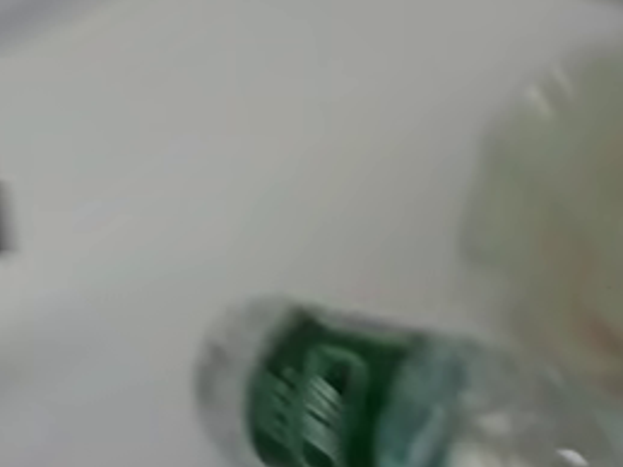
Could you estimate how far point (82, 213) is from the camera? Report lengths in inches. About 27.5 in
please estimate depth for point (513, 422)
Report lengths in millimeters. About 438 mm
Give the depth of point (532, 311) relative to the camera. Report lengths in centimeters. About 49.9 cm
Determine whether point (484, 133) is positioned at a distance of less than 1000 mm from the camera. Yes
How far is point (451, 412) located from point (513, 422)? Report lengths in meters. About 0.019 m
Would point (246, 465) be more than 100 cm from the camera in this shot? No
